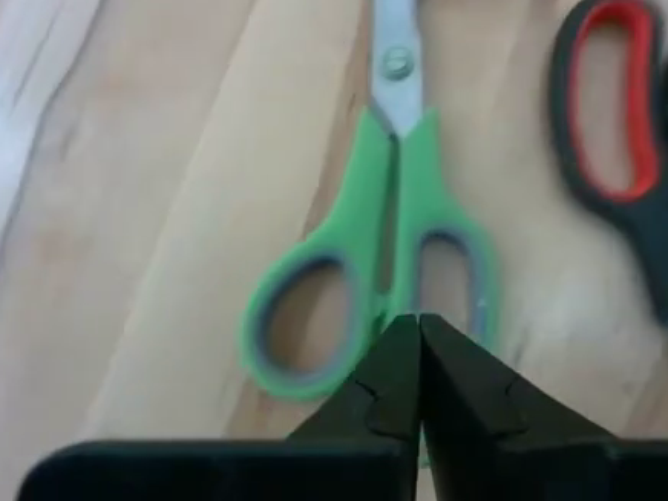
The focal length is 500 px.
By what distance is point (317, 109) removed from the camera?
16.3 centimetres

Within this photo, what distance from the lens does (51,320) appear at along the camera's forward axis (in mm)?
168

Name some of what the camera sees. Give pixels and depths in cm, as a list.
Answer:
- green scissors (377, 242): 15.3 cm

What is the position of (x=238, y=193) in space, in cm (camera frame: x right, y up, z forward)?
(-3.1, 1.8, 16.4)

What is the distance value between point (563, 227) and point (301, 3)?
11.4 cm

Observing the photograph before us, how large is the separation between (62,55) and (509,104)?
15.5 cm

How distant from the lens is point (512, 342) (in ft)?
0.476

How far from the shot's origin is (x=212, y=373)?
158 millimetres

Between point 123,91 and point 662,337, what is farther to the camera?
point 123,91

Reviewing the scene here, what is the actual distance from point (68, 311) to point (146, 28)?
100mm

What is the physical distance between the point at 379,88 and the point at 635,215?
0.284ft

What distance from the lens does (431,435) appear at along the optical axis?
89 mm

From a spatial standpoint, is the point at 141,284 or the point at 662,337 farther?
the point at 141,284

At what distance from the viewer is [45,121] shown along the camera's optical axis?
177 mm

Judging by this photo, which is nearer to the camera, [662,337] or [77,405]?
[662,337]

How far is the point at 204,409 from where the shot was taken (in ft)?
0.514

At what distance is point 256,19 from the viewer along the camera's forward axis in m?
0.170

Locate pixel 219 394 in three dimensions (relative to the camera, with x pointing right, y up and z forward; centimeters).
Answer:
(-3.5, -4.5, 15.7)
